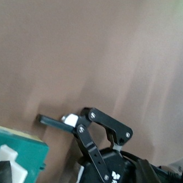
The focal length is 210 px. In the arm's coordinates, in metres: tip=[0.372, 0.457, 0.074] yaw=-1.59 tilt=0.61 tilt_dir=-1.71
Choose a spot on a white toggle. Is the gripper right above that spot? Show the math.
White toggle: pixel (18, 176)
Going straight down, the gripper lands at: (35, 131)
Offset right in the picture: about -0.039 m
Offset up in the picture: about -0.004 m
Picture right, in the arm's axes = (cos(yaw), sin(yaw)) = (cos(-1.59), sin(-1.59)) = (-0.019, -1.000)
Picture up, in the arm's axes = (-sin(yaw), cos(yaw)) = (1.000, -0.019)
Move = offset right * picture right + offset up * picture up = -0.039 * (-0.019, -1.000) + (-0.004) * (1.000, -0.019) = (-0.003, 0.039) m
Target = tip + move = (0.372, 0.457) + (-0.003, 0.039) = (0.369, 0.496) m
Length of the move = sqrt((-0.003)^2 + 0.039^2) = 0.039 m
Lined up (within 0.02 m)? 0.039 >= 0.02, so no
